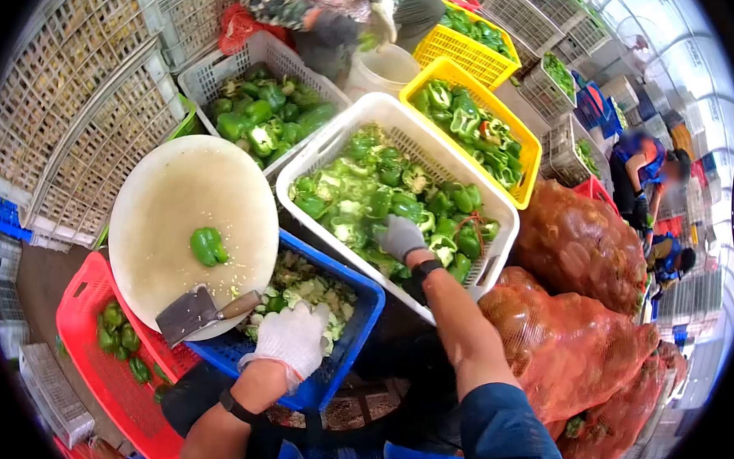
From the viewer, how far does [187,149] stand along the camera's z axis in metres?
0.48

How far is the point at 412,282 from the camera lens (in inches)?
19.64

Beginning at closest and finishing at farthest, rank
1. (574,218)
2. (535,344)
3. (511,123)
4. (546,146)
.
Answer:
(535,344) → (574,218) → (511,123) → (546,146)

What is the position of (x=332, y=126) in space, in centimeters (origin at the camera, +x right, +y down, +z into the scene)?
(-8.6, -25.7, 59.5)

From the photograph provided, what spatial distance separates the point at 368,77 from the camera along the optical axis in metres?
0.70

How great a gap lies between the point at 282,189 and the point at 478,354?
49.3 centimetres

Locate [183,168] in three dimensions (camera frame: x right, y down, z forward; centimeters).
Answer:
(-42.9, -13.3, 46.7)

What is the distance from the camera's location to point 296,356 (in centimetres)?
30.6

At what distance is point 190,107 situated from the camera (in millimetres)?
515

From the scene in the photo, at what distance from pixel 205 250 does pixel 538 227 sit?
38.99 inches

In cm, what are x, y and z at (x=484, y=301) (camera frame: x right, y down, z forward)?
(27.8, 17.4, 54.2)

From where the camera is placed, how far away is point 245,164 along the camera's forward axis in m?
0.51

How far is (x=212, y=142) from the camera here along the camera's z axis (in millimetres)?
502

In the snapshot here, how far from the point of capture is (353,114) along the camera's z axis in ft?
2.09

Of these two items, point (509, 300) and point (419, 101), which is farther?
point (419, 101)

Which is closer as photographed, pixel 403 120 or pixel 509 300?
pixel 509 300

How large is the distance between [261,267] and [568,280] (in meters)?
0.88

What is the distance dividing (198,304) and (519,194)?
3.119 ft

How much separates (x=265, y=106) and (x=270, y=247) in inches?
15.41

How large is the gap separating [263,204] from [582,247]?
0.94m

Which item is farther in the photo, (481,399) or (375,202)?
(375,202)

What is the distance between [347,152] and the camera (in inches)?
28.70

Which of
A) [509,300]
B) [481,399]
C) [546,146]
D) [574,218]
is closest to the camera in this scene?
[481,399]
